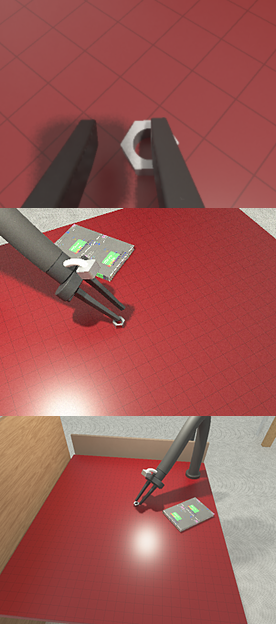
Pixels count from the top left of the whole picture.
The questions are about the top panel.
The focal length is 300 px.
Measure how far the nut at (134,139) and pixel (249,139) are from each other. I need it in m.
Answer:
About 0.063 metres, straight-line.
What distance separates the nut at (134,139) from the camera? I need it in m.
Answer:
0.154 metres from the camera.
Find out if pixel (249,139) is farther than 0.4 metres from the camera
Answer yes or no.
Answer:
no
